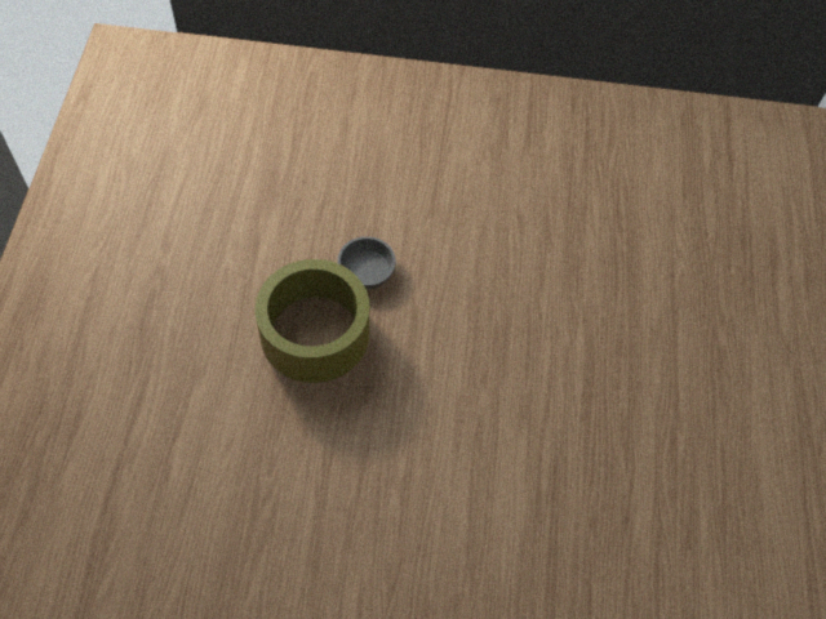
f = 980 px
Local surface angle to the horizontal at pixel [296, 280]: 90°
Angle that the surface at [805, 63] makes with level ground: 90°
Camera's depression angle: 60°
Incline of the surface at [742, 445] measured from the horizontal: 0°
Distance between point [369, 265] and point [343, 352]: 12 cm
